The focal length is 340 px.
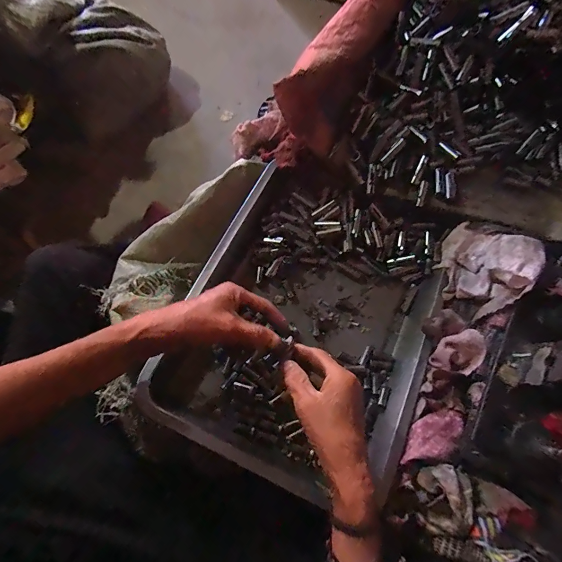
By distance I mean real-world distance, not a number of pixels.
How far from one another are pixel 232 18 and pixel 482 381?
1609 mm

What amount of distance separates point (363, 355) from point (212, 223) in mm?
278

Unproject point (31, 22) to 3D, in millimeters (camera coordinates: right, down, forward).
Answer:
(-577, -598, 798)

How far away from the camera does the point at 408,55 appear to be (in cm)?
45.7

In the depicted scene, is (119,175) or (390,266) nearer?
(390,266)

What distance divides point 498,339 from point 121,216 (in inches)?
40.54

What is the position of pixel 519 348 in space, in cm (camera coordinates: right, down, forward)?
(25.6, 7.3, 37.0)

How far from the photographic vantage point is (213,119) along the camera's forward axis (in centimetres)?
113.2

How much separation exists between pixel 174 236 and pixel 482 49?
0.465 m

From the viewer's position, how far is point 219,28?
54.95 inches

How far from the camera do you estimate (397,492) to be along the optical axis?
0.350m

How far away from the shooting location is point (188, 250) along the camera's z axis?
0.506 m

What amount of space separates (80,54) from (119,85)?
0.370ft

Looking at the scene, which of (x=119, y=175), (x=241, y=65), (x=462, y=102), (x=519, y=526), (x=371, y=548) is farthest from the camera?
(x=241, y=65)

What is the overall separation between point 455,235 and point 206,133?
0.932 metres

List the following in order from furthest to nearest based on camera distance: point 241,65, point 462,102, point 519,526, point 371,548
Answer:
point 241,65
point 462,102
point 519,526
point 371,548

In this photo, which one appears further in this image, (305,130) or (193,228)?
(193,228)

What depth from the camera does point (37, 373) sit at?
0.292m

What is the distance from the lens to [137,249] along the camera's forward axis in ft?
1.609

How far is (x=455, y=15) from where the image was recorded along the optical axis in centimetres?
42.5

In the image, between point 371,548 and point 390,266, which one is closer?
point 371,548

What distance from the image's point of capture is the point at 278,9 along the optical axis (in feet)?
4.503

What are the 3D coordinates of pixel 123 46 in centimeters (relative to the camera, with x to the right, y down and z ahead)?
(-42.8, -63.9, 93.7)
